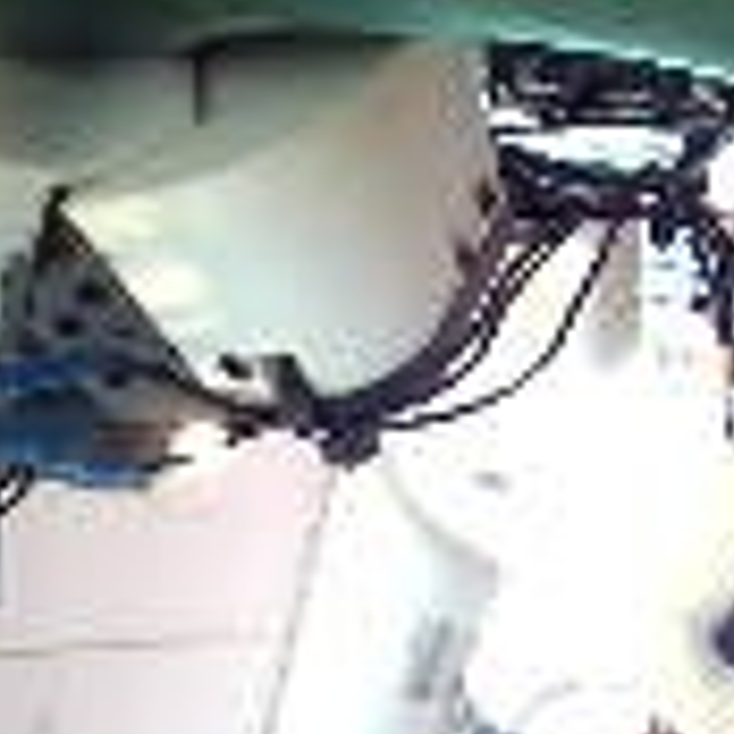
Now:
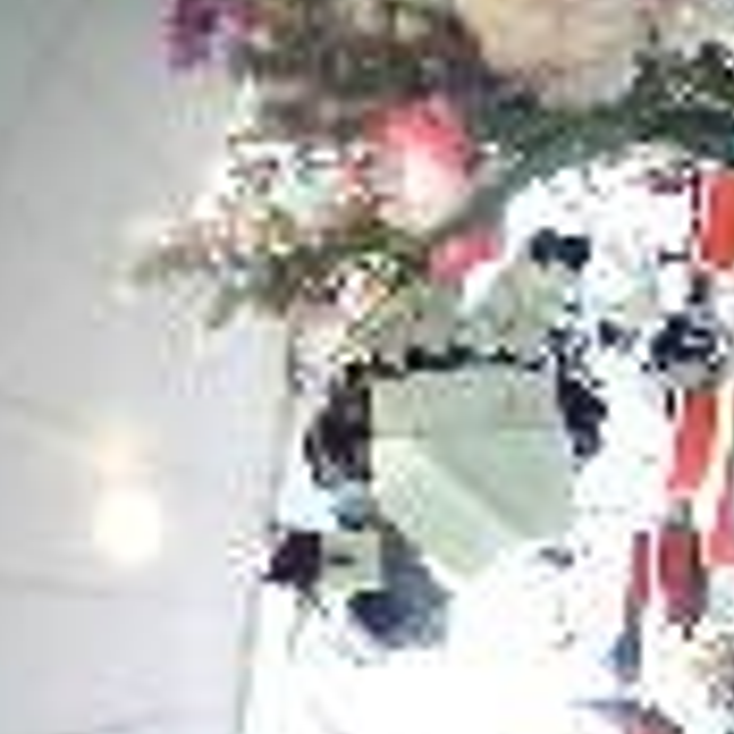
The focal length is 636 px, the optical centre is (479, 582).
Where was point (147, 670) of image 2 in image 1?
[200, 588]
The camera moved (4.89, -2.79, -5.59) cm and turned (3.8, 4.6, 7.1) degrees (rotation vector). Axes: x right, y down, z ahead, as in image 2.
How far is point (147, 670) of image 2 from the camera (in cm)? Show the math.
In image 1: (200, 588)
Lens distortion: too large to triangulate
Depth ≈ 251.5 cm
